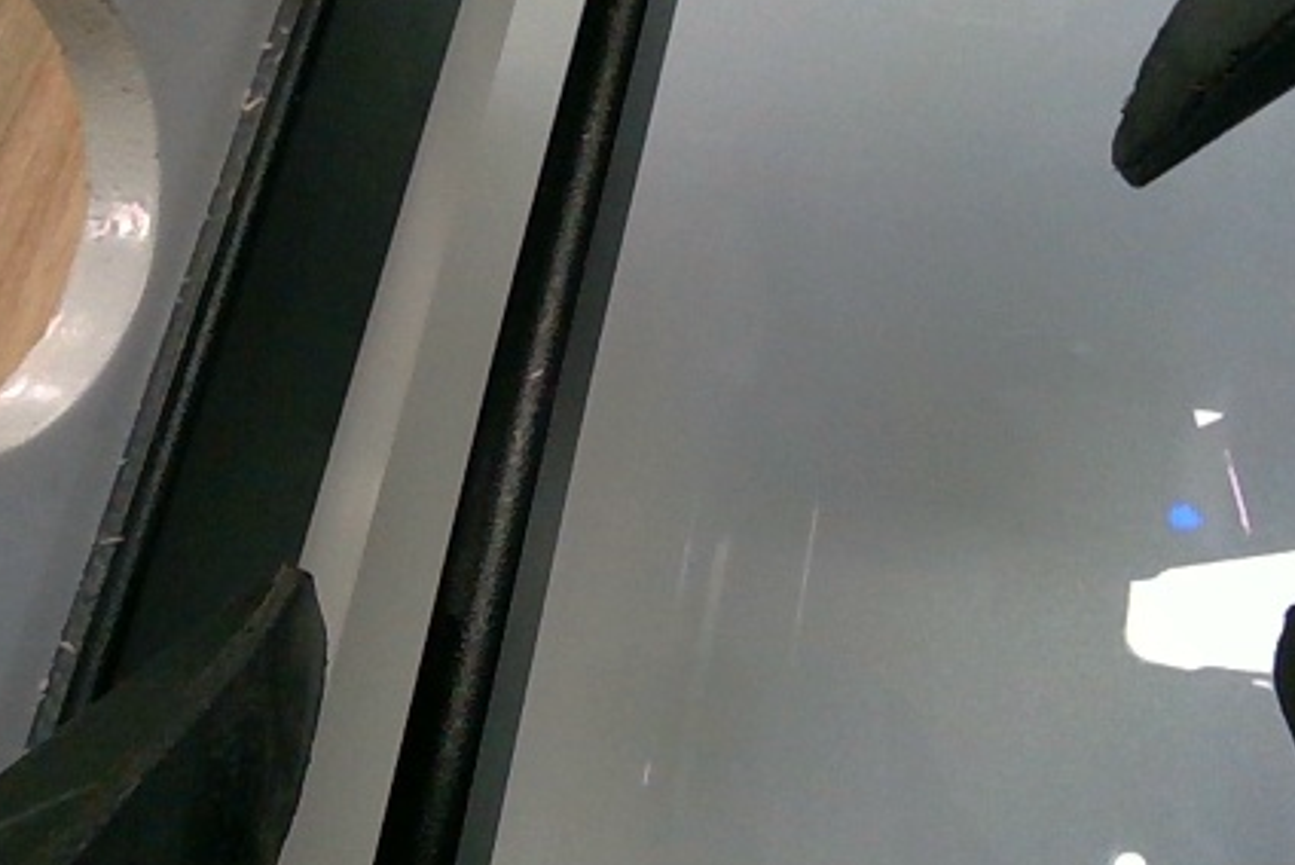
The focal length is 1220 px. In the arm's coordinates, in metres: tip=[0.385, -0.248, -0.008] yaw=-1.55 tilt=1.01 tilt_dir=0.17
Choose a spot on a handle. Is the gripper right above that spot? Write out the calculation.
Handle: at (532, 441)
Spot straight below the gripper: (898, 838)
Gap right in the picture ~ -0.022 m
Gap up in the picture ~ 0.015 m
Picture right, in the arm's axes = (cos(yaw), sin(yaw)) = (cos(-1.55), sin(-1.55)) = (0.021, -1.000)
Picture up, in the arm's axes = (-sin(yaw), cos(yaw)) = (1.000, 0.021)
Move = gap right * picture right + gap up * picture up = -0.022 * (0.021, -1.000) + 0.015 * (1.000, 0.021) = (0.015, 0.022) m
Target = tip + move = (0.385, -0.248) + (0.015, 0.022) = (0.400, -0.226) m
Distance to move = sqrt(0.015**2 + 0.022**2) = 0.027 m
Lined up (within 0.02 m)? 0.027 >= 0.02, so no
